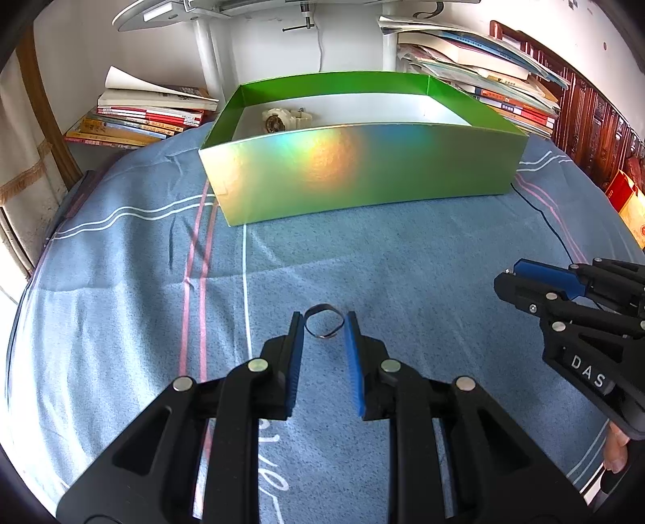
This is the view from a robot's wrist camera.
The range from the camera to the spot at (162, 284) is 0.161m.
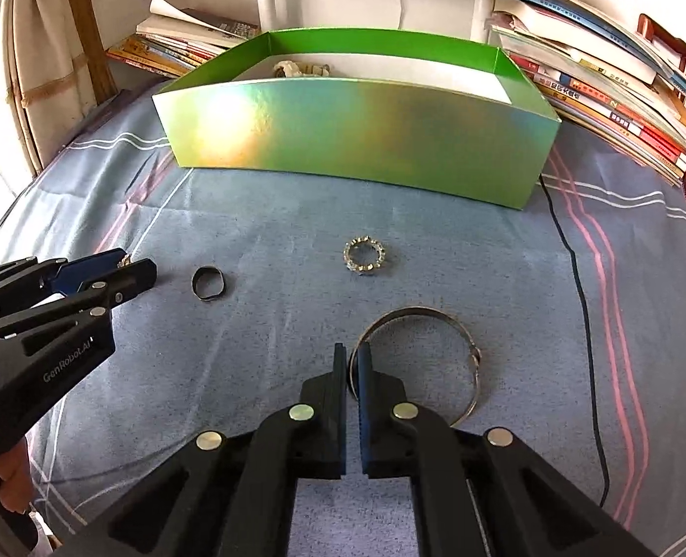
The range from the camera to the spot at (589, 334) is 0.125m.
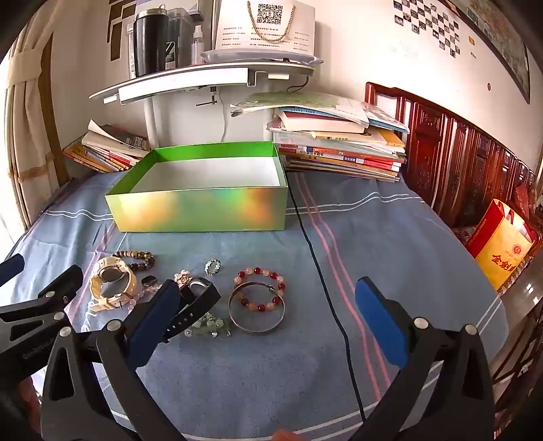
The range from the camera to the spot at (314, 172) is 0.438m.
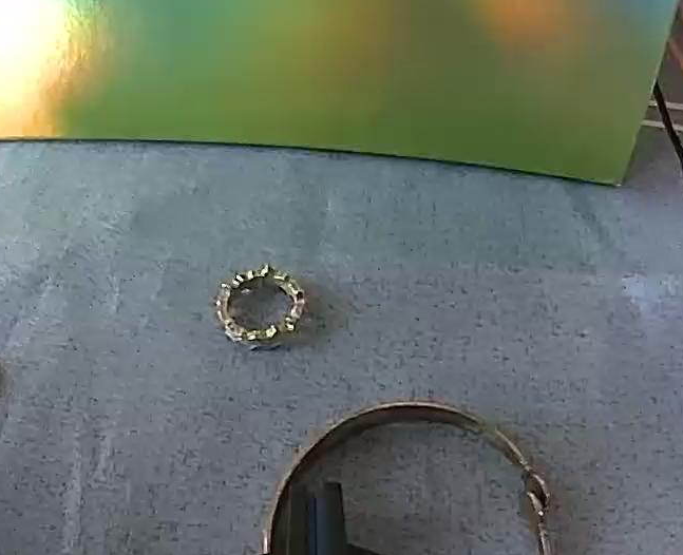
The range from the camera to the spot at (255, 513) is 0.128m.
